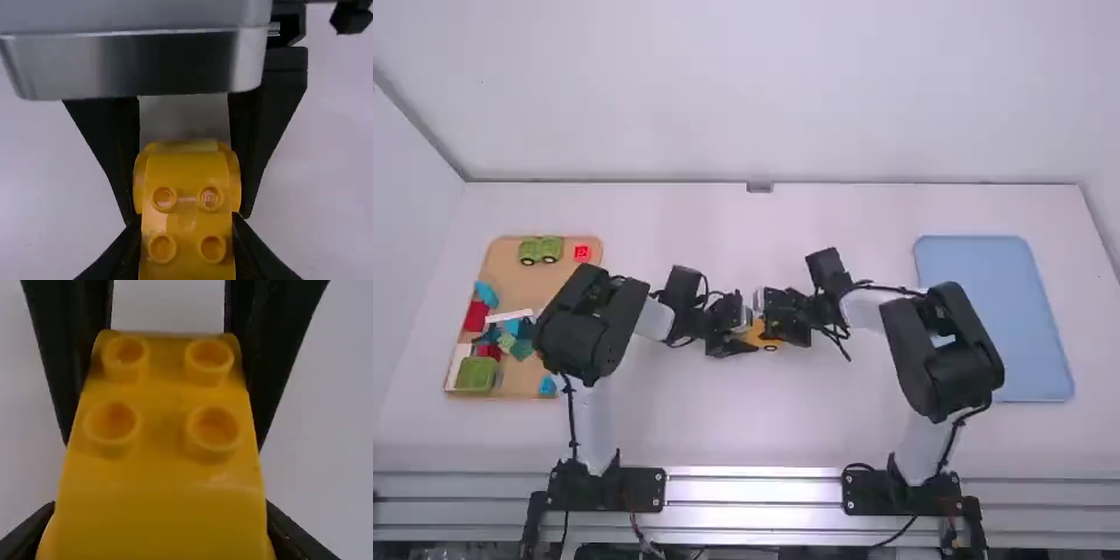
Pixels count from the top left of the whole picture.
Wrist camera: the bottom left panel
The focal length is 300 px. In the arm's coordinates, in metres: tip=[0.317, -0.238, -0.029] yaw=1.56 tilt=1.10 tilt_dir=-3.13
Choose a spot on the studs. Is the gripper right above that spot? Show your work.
Studs: pixel (211, 430)
Spot straight below the gripper: (155, 516)
Error right in the image ≈ 0.012 m
Error up in the image ≈ 0.001 m
Image right, in the arm's axes = (cos(yaw), sin(yaw)) = (cos(1.56), sin(1.56)) = (0.011, 1.000)
Image up, in the arm's axes = (-sin(yaw), cos(yaw)) = (-1.000, 0.011)
Move = error right × image right + error up × image up = 0.012 × (0.011, 1.000) + 0.001 × (-1.000, 0.011) = (-0.001, 0.012) m
Goal = tip + move = (0.317, -0.238) + (-0.001, 0.012) = (0.316, -0.226) m
Distance to move = √((-0.001)² + 0.012²) = 0.012 m
Lined up (within 0.02 m)? 0.012 < 0.02, so yes
